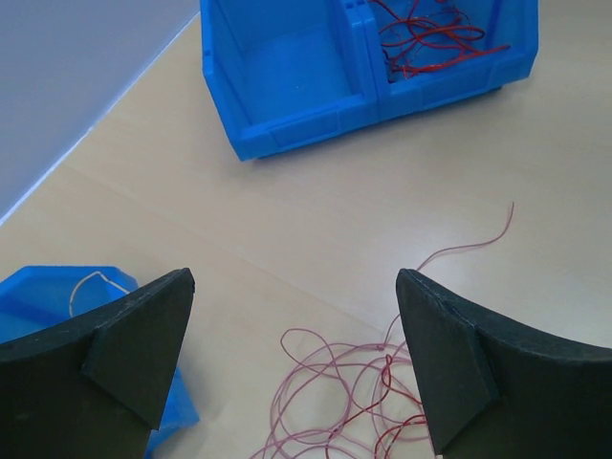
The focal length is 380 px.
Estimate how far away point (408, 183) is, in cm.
36.8
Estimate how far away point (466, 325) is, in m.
0.09
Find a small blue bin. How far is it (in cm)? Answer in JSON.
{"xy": [296, 76], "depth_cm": 47.2}
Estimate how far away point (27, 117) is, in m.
0.46
